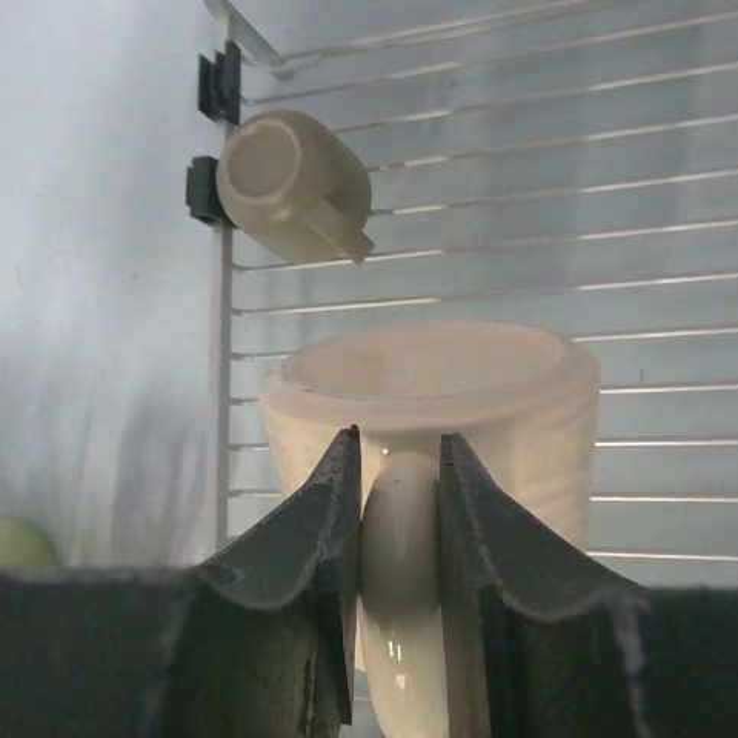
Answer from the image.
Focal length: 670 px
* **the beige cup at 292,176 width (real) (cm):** 7.1
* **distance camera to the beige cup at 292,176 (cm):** 29.1
